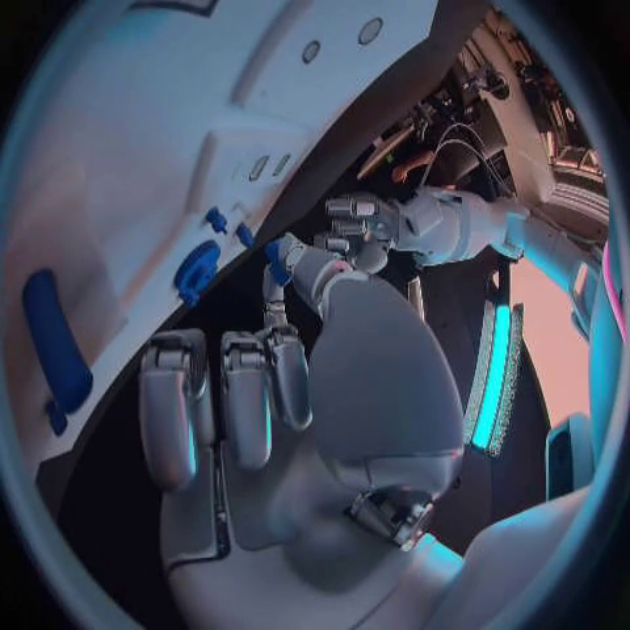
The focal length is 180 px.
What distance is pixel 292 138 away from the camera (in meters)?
0.127

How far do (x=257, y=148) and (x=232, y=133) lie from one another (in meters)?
0.032

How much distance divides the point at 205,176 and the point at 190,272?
9.5cm

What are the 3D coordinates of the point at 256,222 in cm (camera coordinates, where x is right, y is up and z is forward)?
(-8.7, 11.9, 26.0)

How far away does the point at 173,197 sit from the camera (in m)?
0.079

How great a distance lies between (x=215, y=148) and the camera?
0.240ft

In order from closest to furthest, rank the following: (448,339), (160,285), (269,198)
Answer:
(160,285), (269,198), (448,339)

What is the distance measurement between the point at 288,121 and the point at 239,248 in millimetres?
218

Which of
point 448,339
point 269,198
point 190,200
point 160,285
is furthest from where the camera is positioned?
point 448,339

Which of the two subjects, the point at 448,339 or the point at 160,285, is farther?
the point at 448,339

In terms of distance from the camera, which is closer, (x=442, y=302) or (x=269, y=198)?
(x=269, y=198)

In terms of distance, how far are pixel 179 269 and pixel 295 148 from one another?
154 mm

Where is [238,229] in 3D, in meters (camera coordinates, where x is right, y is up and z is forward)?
(-0.096, 0.091, 0.212)

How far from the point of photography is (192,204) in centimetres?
9.8

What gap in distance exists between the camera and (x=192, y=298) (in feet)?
0.627

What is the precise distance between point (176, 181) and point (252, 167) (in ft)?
0.209

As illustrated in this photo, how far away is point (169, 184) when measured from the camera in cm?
7.0

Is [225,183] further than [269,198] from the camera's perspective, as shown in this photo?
No

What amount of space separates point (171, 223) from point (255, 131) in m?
0.076

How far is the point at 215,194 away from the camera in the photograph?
106 mm

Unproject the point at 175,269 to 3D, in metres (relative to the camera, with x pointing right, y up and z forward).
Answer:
(-0.133, 0.036, 0.141)

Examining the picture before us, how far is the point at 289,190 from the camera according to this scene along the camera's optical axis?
0.271m

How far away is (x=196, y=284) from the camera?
167 millimetres
